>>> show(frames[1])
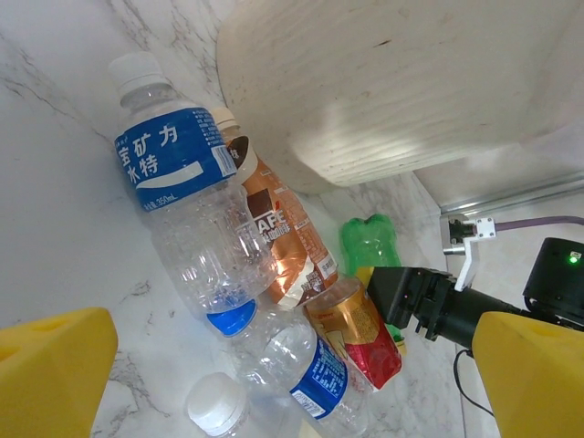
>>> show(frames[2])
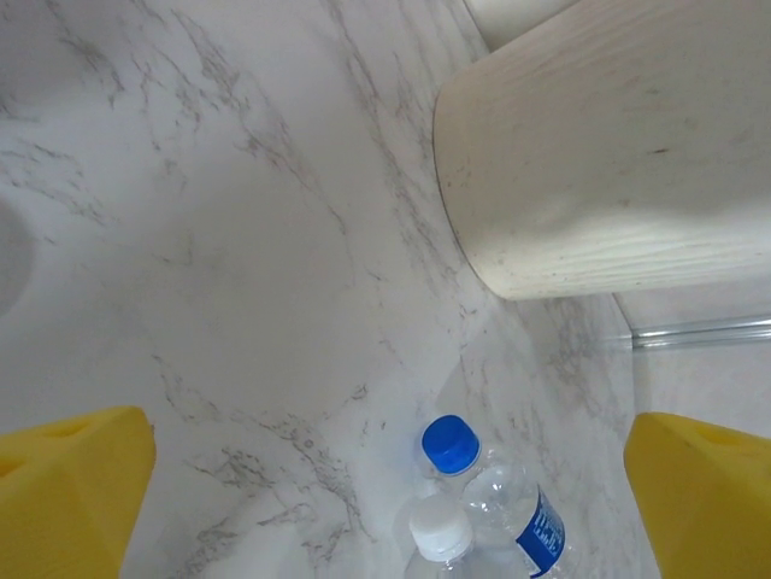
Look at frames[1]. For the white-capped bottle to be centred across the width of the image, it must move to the right.
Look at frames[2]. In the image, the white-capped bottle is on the right.
